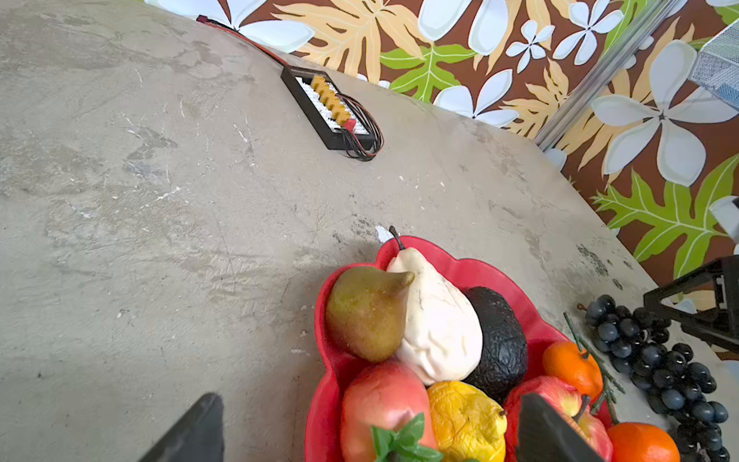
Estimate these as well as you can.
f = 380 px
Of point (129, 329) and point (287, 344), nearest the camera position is point (129, 329).
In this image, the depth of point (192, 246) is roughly 10.8 inches.
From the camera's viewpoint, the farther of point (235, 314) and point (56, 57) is point (56, 57).
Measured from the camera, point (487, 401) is 9.6 inches away.
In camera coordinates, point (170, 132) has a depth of 13.2 inches.
